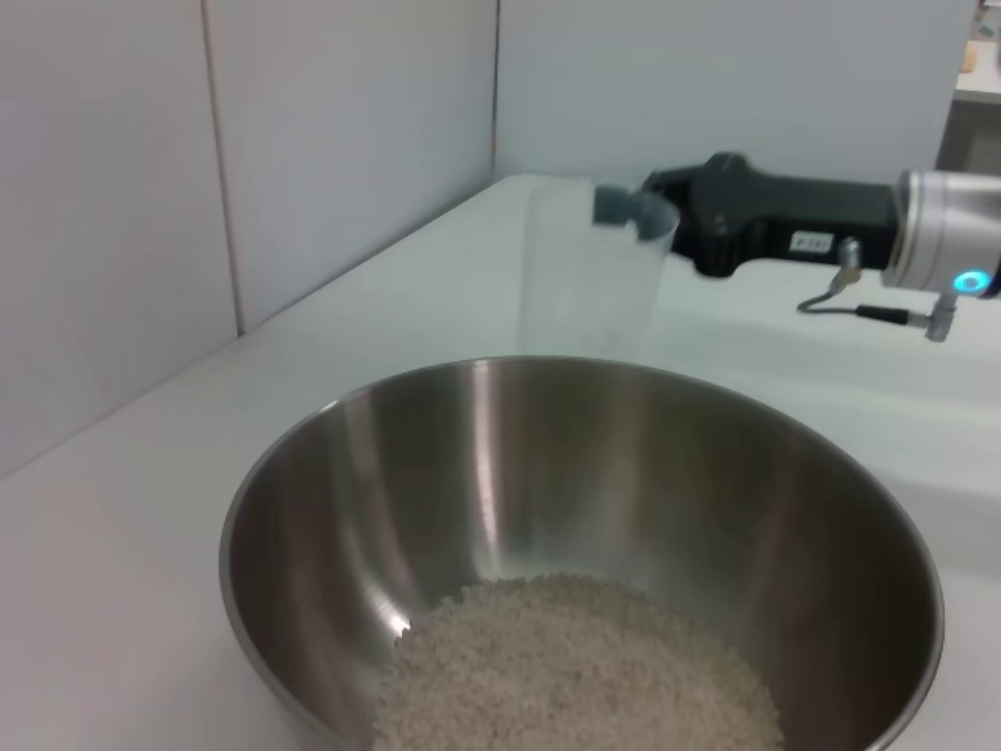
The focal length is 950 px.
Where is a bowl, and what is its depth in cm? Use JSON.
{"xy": [814, 518], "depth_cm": 34.4}
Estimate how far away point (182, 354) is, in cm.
55.2
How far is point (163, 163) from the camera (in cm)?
50.1
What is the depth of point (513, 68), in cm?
86.0
